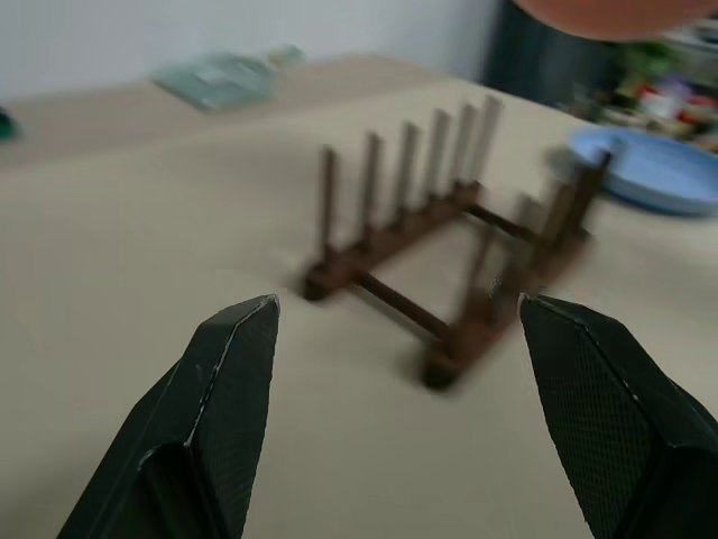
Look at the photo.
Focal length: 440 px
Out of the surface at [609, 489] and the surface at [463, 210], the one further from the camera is the surface at [463, 210].
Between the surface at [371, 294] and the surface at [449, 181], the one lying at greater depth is the surface at [449, 181].
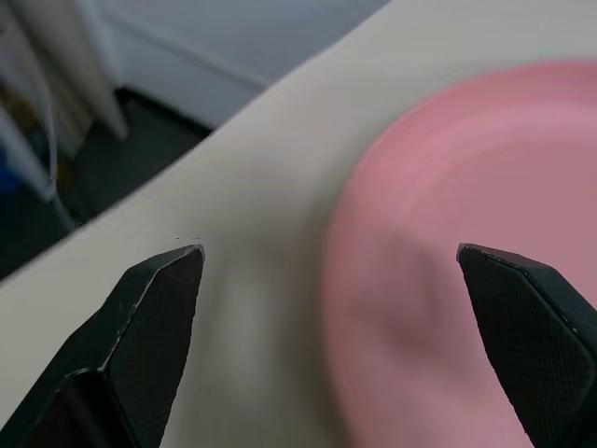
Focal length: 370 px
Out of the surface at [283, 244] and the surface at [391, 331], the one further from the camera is the surface at [283, 244].
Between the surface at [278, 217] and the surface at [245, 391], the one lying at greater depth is the surface at [278, 217].
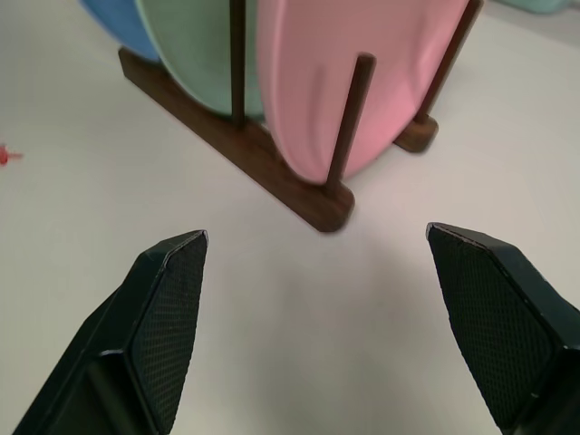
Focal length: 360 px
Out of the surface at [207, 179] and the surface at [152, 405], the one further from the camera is the surface at [207, 179].
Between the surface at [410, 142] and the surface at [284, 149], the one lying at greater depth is the surface at [410, 142].
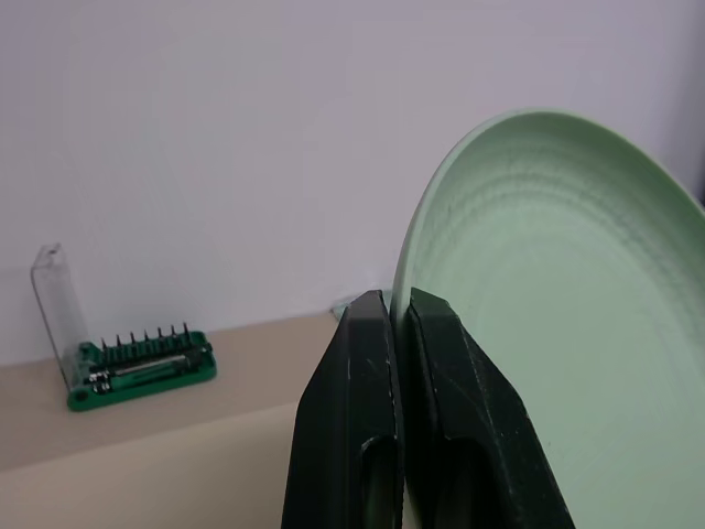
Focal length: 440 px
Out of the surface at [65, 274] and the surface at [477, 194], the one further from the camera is the surface at [65, 274].
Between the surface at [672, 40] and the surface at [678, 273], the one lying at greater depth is the surface at [672, 40].
